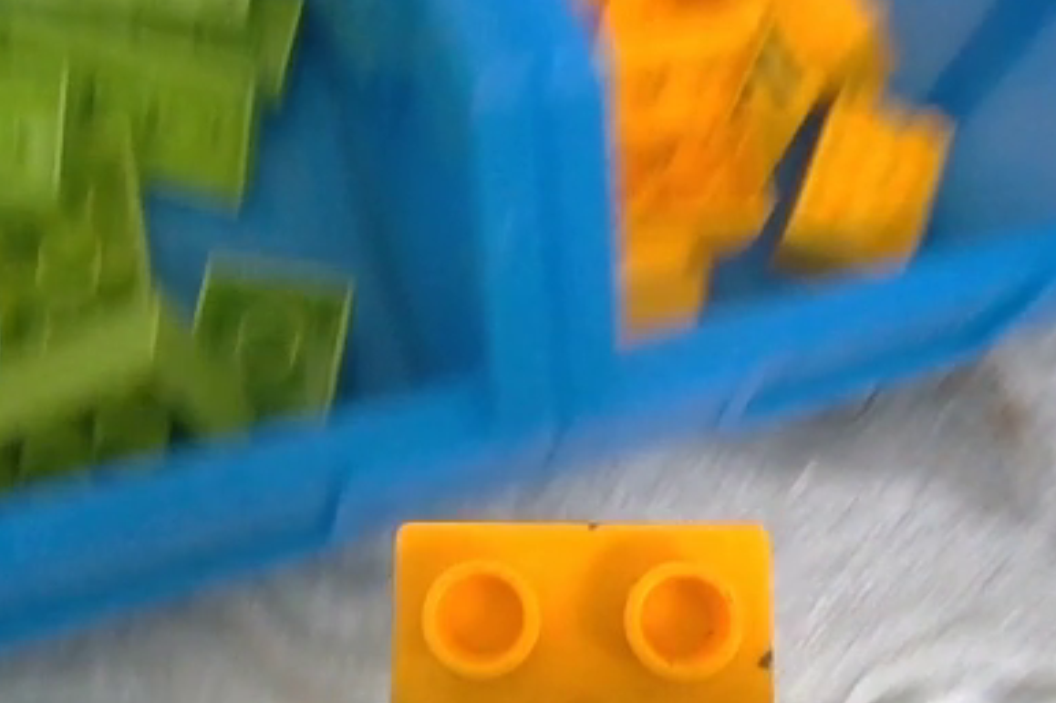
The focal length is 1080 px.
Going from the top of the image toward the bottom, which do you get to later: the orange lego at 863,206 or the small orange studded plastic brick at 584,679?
the small orange studded plastic brick
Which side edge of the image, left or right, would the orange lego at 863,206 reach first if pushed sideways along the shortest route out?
right
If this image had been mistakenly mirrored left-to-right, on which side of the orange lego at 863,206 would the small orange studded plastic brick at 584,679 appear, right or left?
right
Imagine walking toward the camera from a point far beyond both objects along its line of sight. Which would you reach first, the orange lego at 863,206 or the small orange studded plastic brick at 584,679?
the orange lego
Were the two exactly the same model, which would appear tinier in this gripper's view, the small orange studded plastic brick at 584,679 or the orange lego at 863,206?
the orange lego
